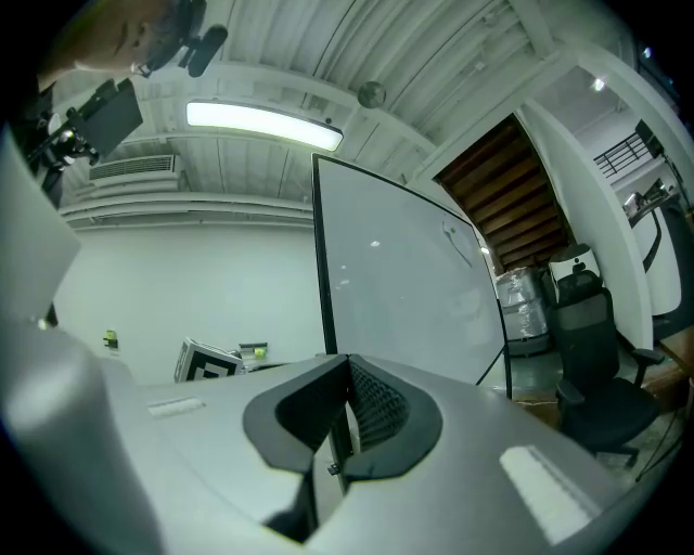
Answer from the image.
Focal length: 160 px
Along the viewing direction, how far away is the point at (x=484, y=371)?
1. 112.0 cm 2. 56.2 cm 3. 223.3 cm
2
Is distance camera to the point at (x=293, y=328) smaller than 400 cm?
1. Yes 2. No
1
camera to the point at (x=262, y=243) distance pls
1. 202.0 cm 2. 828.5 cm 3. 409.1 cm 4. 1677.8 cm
1
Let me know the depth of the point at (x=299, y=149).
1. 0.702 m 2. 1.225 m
2
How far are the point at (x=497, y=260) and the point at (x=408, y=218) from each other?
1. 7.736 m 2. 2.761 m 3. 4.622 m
2
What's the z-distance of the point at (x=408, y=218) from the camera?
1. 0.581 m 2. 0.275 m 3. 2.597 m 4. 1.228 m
1
